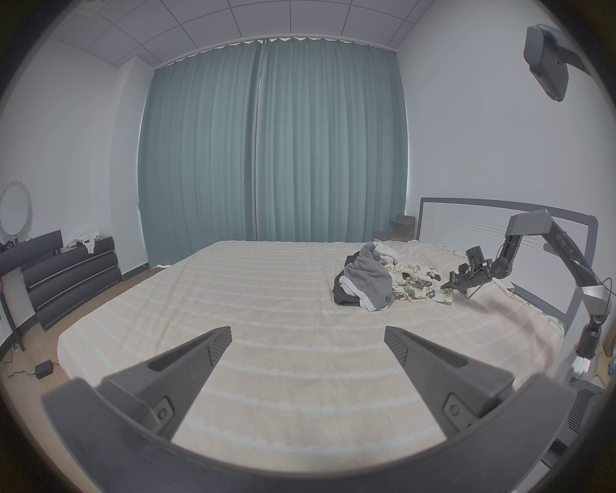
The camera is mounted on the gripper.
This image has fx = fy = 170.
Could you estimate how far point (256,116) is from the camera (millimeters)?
1414 millimeters.
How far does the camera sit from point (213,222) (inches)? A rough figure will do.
67 inches.
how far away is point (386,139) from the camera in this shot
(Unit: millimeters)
1554 millimeters.
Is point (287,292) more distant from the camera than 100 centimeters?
No.
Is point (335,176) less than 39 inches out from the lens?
No.
